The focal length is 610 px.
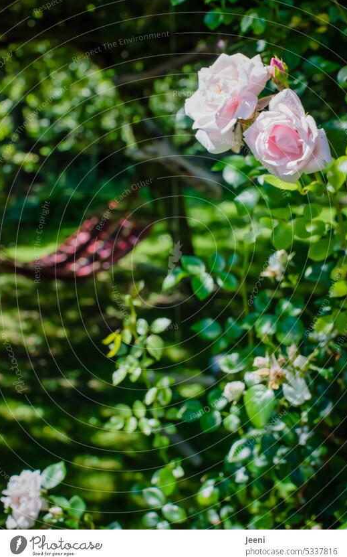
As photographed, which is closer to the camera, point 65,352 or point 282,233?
point 282,233

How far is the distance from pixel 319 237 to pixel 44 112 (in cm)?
425

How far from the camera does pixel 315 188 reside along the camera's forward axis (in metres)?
0.82

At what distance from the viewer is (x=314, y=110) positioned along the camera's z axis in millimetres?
4085

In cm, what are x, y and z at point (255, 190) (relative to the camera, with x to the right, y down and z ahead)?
(12, -13, 90)

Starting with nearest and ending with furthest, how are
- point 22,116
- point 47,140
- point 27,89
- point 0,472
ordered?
point 0,472, point 27,89, point 22,116, point 47,140

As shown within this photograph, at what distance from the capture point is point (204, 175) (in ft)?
7.65

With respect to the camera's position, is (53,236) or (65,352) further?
(53,236)

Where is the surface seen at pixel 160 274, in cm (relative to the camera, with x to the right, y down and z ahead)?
(-7, -2, 343)

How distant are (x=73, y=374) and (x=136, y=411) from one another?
1.45m

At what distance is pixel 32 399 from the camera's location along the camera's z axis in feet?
7.33

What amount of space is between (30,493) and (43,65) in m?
2.38

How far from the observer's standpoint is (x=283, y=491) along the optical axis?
3.02ft

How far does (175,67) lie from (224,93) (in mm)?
1399

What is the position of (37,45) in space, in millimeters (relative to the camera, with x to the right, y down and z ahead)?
(-556, -947, 2476)

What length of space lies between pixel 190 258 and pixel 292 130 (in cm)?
28

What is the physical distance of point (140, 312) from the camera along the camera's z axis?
270 centimetres

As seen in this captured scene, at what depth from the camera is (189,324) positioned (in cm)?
261

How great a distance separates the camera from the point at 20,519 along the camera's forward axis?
845 millimetres

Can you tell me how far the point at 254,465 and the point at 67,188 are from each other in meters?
4.87

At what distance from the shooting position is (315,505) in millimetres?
956

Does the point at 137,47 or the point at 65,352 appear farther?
the point at 65,352

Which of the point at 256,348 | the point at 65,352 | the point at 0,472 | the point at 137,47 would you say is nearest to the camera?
the point at 256,348
